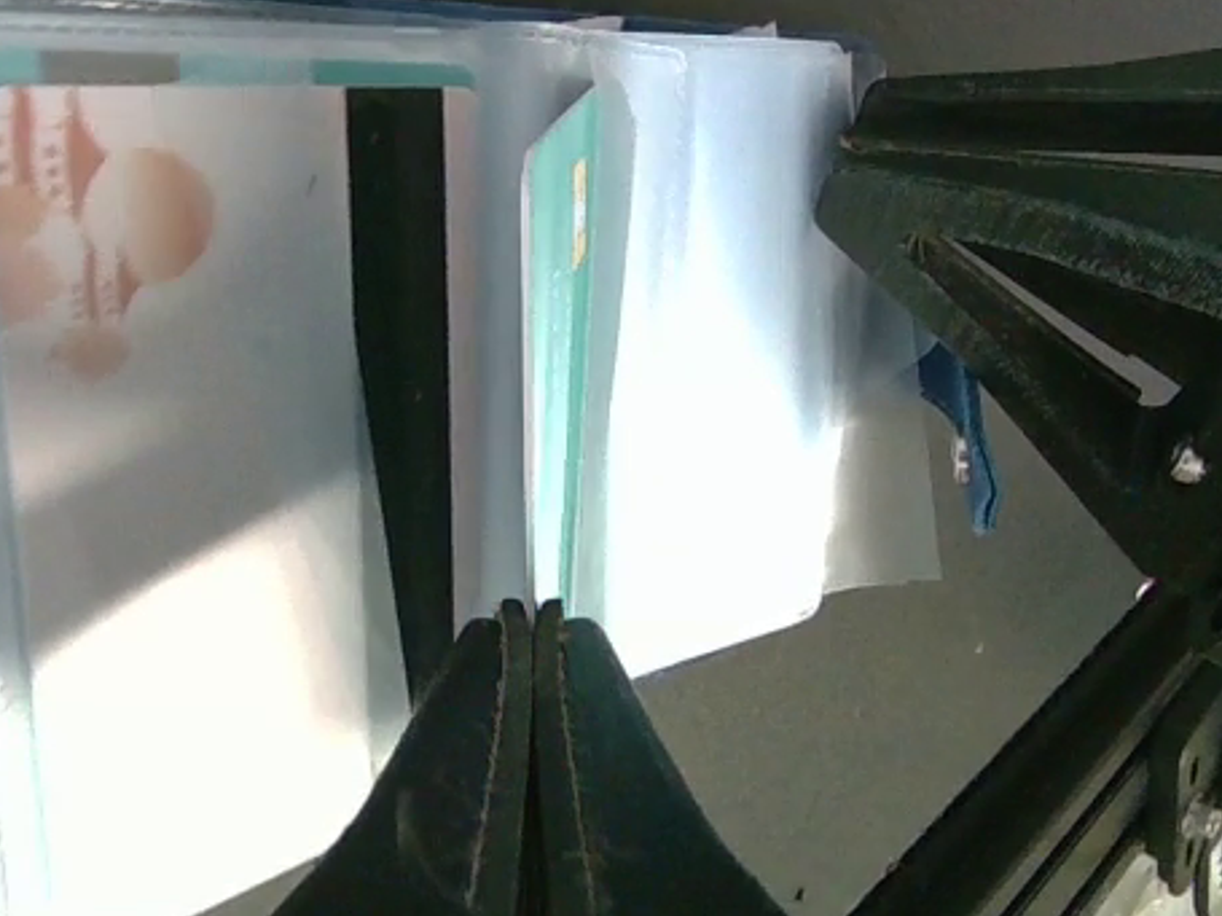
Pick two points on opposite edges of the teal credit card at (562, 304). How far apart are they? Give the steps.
Real size ≈ 6.1 cm
Endpoints: (559, 120), (568, 595)
Size in pixels = √((568 - 559)² + (595 - 120)²) = 475 px
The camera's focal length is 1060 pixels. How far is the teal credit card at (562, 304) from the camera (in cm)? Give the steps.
Depth = focal length · real size / size in pixels = 1060 · 6.1 / 475 = 13.6 cm
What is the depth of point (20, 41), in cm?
9.2
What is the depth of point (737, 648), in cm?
18.9
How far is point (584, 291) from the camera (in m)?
0.133
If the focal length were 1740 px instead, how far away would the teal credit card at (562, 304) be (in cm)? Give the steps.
Depth = focal length · real size / size in pixels = 1740 · 6.1 / 475 = 22.3 cm
